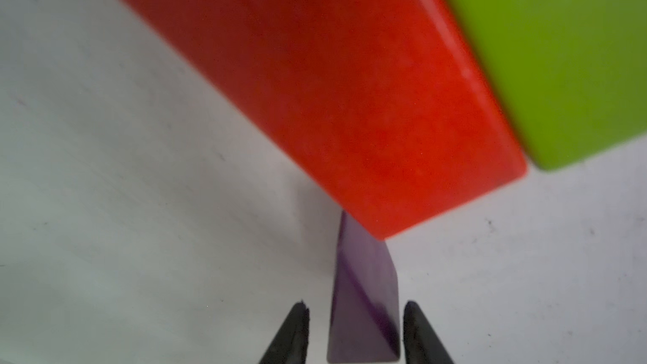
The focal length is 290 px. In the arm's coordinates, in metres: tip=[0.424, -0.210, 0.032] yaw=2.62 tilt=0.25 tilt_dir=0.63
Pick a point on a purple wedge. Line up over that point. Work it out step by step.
Purple wedge: at (364, 274)
Spot straight below the gripper: (357, 315)
Error right in the image ≈ 0.002 m
Error up in the image ≈ 0.022 m
Image right, in the arm's axes = (cos(yaw), sin(yaw)) = (cos(2.62), sin(2.62)) = (-0.867, 0.498)
Image up, in the arm's axes = (-sin(yaw), cos(yaw)) = (-0.498, -0.867)
Move = error right · image right + error up · image up = 0.002 · (-0.867, 0.498) + 0.022 · (-0.498, -0.867) = (-0.013, -0.018) m
Goal = tip + move = (0.424, -0.210) + (-0.013, -0.018) = (0.411, -0.228) m
Length of the move = √((-0.013)² + (-0.018)²) = 0.022 m
Lined up before moving (within 0.02 m)? 0.022 ≥ 0.02, so no
